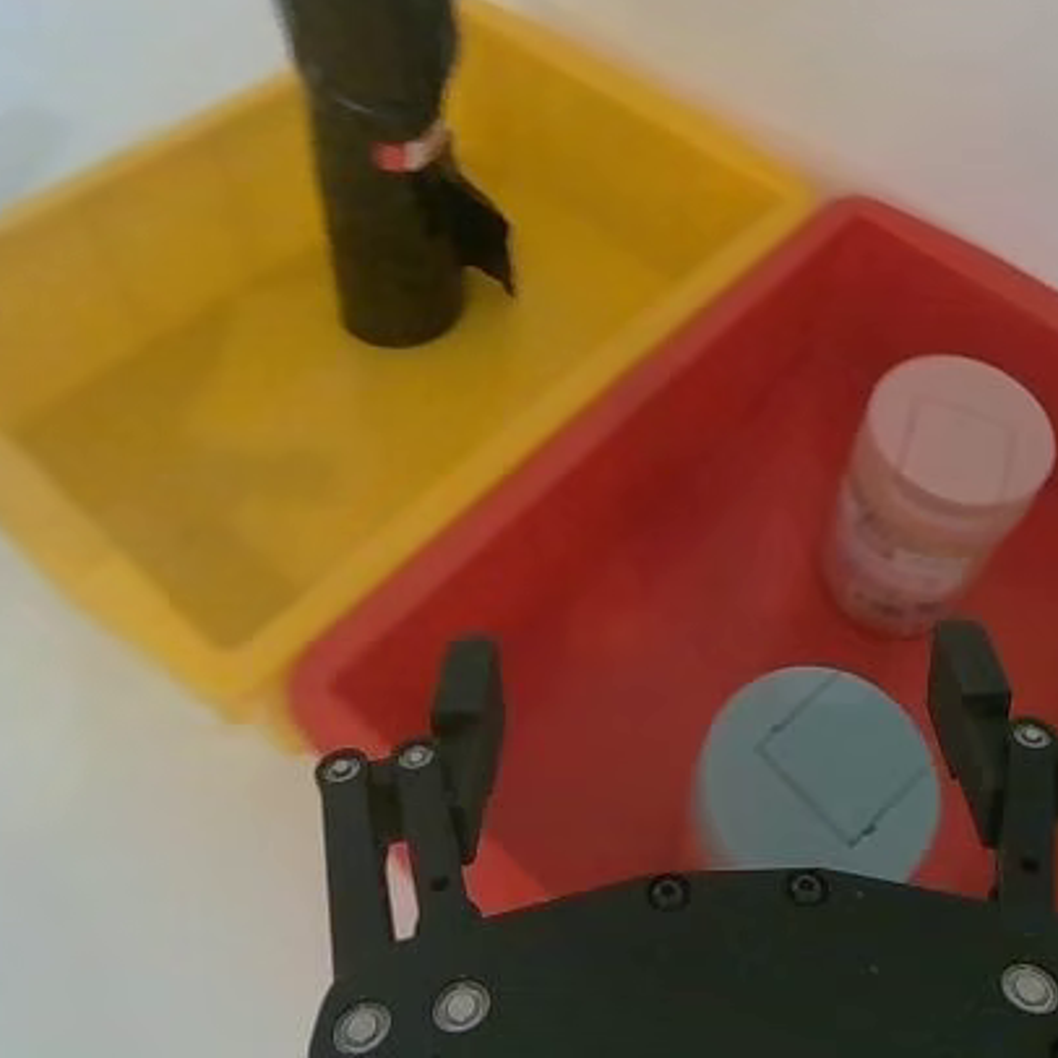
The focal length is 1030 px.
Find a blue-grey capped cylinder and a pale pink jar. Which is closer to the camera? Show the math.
Blue-grey capped cylinder: pixel (822, 770), depth ≈ 20.7 cm
Pale pink jar: pixel (944, 486), depth ≈ 25.7 cm
Depths: 20.7 < 25.7
Answer: blue-grey capped cylinder
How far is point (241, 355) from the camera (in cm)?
36.2
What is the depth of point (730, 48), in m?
0.353
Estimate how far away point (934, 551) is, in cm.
27.3
